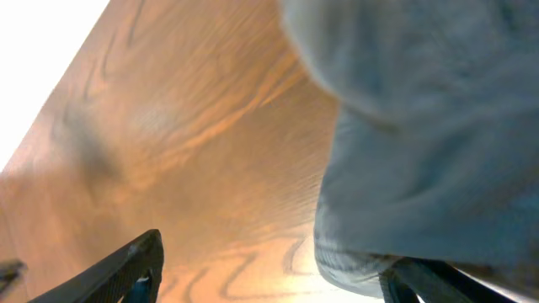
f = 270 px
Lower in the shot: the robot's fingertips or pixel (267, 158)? the robot's fingertips
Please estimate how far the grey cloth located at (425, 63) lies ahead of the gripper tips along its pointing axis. 207 mm
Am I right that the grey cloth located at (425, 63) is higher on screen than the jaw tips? yes
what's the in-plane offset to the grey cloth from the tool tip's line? right 154 mm, up 38 mm
